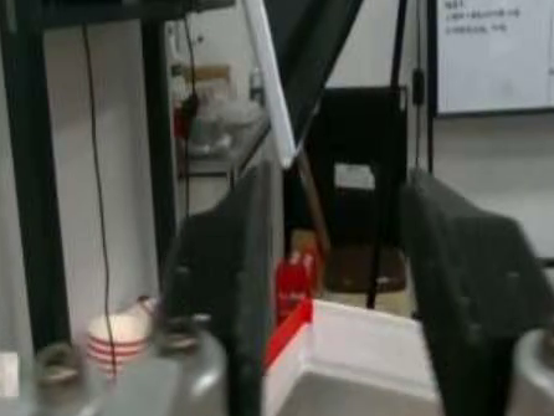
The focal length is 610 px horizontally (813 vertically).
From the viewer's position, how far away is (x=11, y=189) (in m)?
0.878

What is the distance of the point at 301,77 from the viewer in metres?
1.130

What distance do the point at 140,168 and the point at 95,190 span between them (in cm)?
17.9

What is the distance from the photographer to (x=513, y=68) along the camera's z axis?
2224 millimetres

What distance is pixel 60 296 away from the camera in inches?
33.89

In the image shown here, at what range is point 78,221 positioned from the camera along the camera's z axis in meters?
1.104

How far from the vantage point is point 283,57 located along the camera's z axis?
1.112 metres

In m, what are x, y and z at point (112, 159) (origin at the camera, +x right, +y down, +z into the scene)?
(-0.334, -0.074, 1.214)

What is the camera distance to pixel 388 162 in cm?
238.5

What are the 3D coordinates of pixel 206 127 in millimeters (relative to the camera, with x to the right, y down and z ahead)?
(-212, -181, 1789)

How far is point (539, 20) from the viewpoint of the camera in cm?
216.6

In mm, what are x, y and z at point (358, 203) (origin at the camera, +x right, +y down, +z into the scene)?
(358, -17, 2684)

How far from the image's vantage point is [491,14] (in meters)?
2.189
